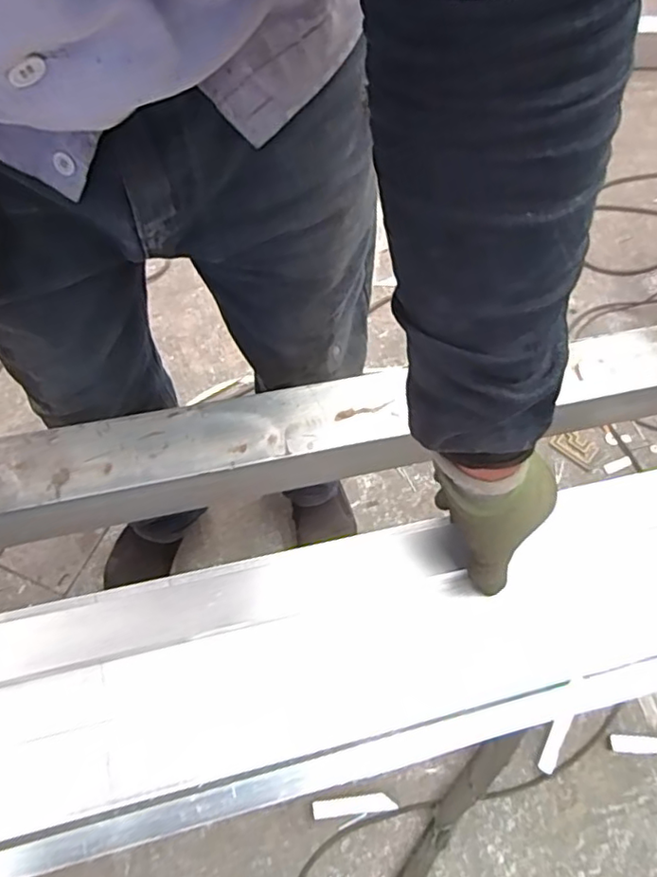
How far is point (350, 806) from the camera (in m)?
0.858
